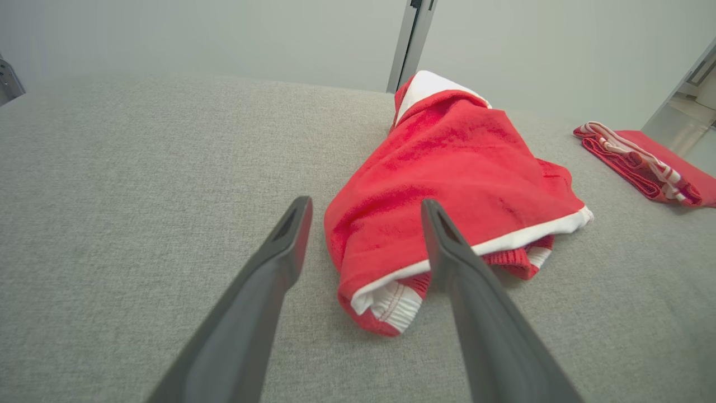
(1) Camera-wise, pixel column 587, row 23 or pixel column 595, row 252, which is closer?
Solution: pixel column 595, row 252
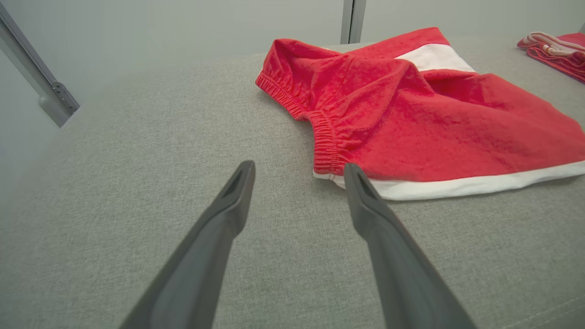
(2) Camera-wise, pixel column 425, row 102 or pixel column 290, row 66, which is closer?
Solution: pixel column 425, row 102
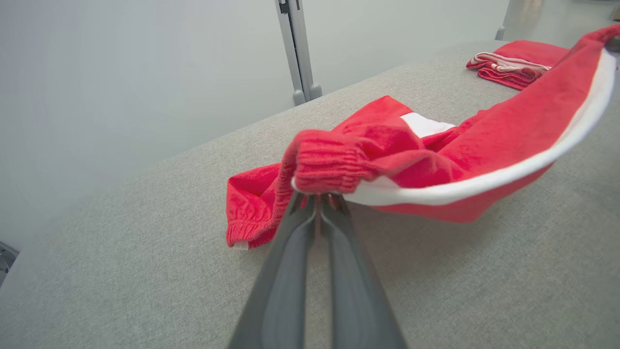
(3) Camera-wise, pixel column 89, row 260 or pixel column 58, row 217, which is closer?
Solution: pixel column 89, row 260
